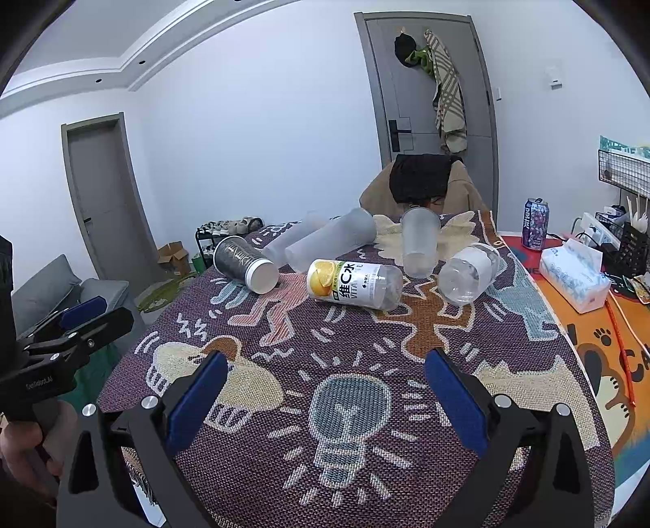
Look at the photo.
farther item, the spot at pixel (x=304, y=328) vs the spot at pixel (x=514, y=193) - The spot at pixel (x=514, y=193).
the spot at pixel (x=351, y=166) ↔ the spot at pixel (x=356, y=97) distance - 0.53 meters.
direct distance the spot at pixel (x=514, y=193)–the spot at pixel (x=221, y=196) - 2.30 meters.
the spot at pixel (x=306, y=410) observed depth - 0.22 meters.
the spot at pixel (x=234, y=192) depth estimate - 1.97 meters.
